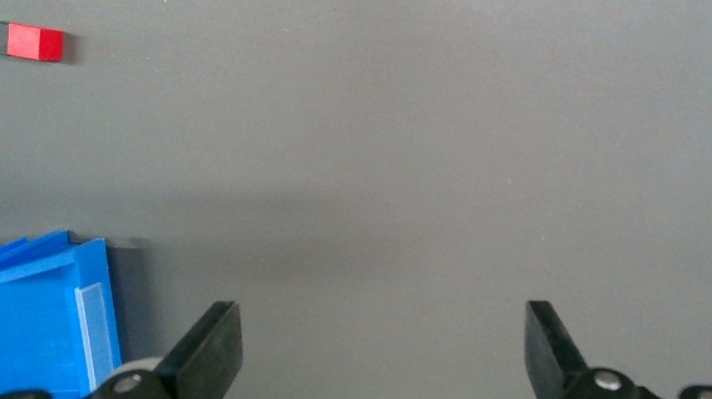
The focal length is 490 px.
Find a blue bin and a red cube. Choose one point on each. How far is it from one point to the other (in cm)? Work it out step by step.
Blue bin: at (59, 343), depth ≈ 61.9 cm
Red cube: at (40, 44), depth ≈ 53.8 cm
Offset in the image plane ≈ 36.9 cm
Depth offset = 61.9 - 53.8 = 8.1 cm
Total distance = √(offset in the image plane² + depth offset²) = √(36.9² + 8.1²) = 37.8 cm
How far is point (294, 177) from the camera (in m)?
0.594
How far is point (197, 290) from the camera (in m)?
0.622
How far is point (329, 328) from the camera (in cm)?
63.0
